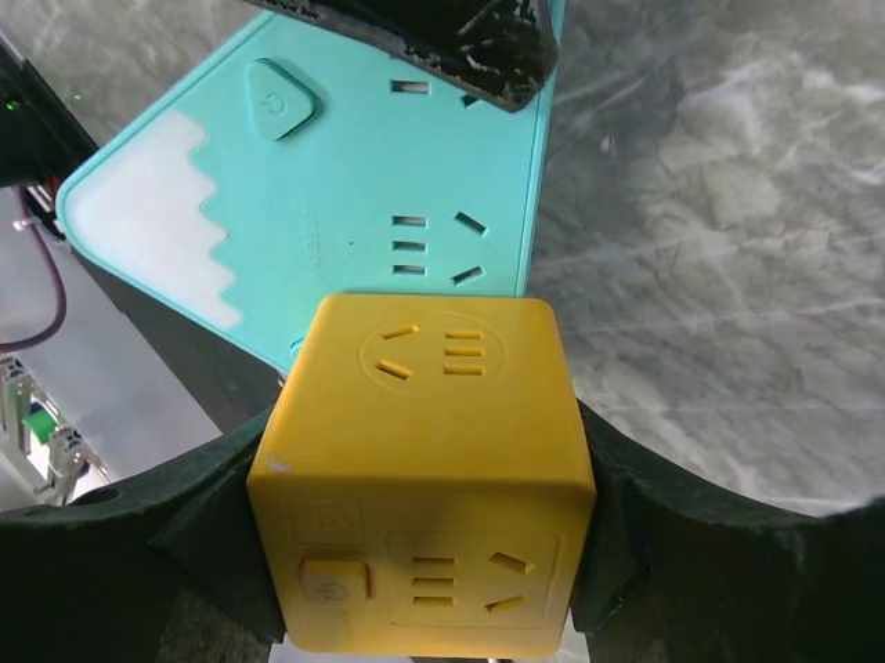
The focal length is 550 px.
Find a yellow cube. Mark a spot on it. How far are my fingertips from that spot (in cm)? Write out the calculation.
Where the fingertips would meet: pixel (433, 396), depth ≈ 14.9 cm
Yellow cube: pixel (422, 491), depth ≈ 8.8 cm
Ahead = object depth - fingertip depth = 8.8 - 14.9 = -6.1 cm
Right of the fingertips ≈ 0.0 cm
Down from the fingertips ≈ 0.8 cm
Straight-line distance = sqrt(ahead^2 + right^2 + down^2) = sqrt((-6.1)^2 + 0.0^2 + 0.8^2) = 6.2 cm
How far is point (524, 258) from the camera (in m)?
0.127
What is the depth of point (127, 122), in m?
0.317
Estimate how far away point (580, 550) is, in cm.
9.5
